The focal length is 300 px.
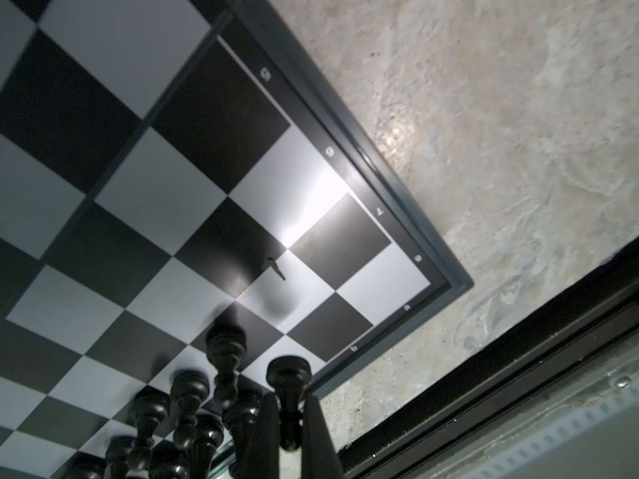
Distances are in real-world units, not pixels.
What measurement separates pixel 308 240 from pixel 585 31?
11.8cm

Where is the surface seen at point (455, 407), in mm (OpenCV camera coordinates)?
(89, 105, 212)

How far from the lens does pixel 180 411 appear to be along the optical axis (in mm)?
112

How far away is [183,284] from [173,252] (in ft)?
0.041

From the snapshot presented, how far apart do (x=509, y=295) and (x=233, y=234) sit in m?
0.153

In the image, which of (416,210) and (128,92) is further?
(416,210)

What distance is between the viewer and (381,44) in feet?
0.327

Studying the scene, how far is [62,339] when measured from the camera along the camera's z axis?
0.322 ft

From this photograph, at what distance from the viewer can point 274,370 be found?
96 mm

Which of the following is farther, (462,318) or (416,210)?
(462,318)

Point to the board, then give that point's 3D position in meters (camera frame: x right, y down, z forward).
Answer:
(161,185), at (-0.047, -0.015, 0.083)

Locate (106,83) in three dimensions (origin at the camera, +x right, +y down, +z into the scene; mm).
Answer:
(-54, -37, 69)

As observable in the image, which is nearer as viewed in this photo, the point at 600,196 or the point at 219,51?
the point at 219,51

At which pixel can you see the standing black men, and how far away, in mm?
(149, 410), 117 mm

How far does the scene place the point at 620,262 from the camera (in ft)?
0.609

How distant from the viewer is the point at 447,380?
0.684 feet

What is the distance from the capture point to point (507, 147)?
0.129 meters

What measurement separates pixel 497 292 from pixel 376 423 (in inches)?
4.40

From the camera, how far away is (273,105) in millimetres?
81
